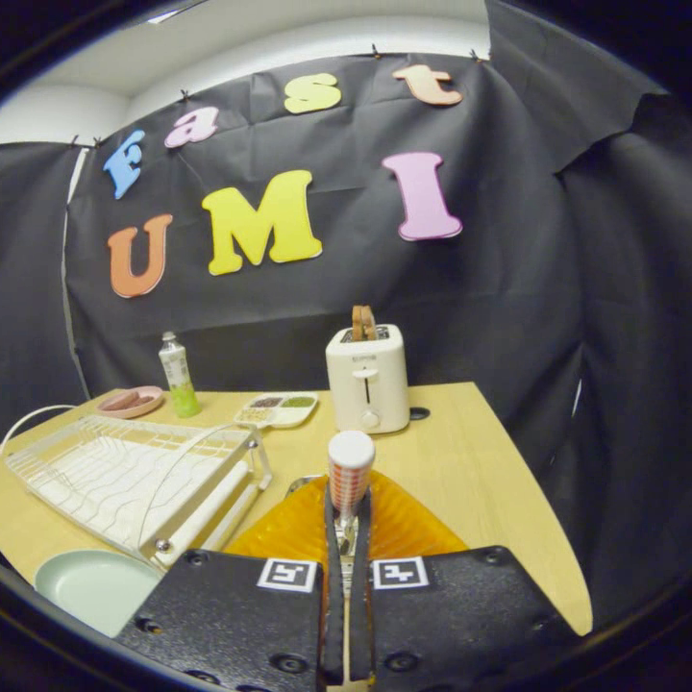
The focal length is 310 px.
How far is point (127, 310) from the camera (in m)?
0.840
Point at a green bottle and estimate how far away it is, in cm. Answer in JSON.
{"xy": [184, 400], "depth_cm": 61.9}
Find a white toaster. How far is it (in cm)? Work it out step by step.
Position in the image: (367, 378)
Edges: (330, 385), (405, 376)
Apparent span = sqrt((405 - 330)^2 + (385 - 376)^2) = 76 px
Real span: about 11.6 cm
Depth = focal length * real span / apparent span = 310 * 11.6 / 76 = 47.3 cm
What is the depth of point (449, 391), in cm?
67.7
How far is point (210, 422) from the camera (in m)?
0.590
